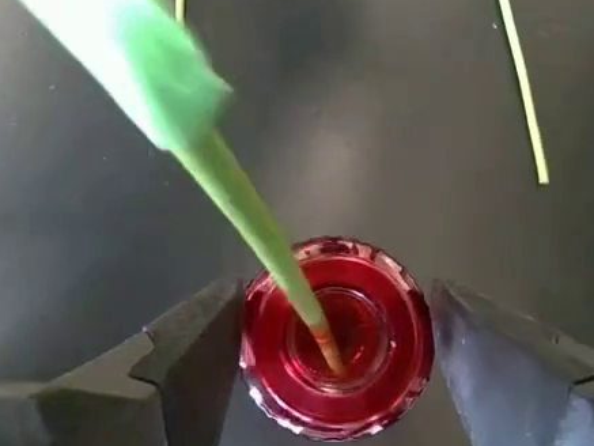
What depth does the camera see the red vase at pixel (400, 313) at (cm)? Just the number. 9.9
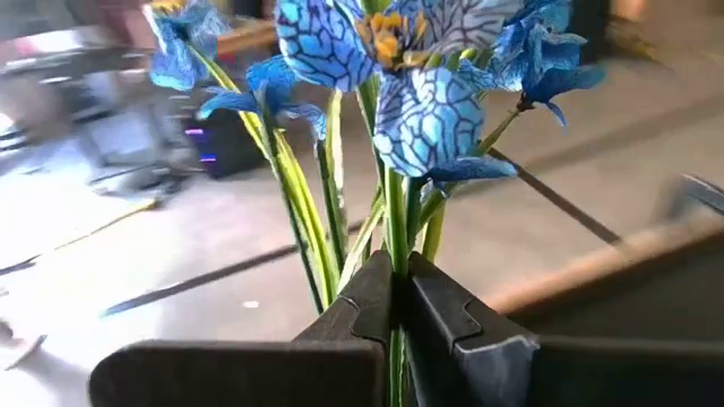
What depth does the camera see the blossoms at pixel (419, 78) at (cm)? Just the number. 8.9
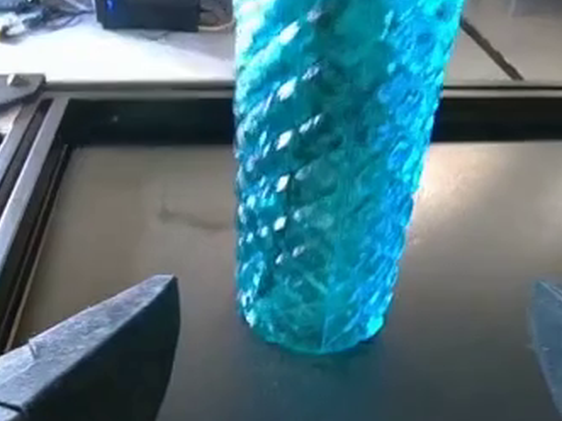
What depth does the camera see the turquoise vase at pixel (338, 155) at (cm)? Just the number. 13.0
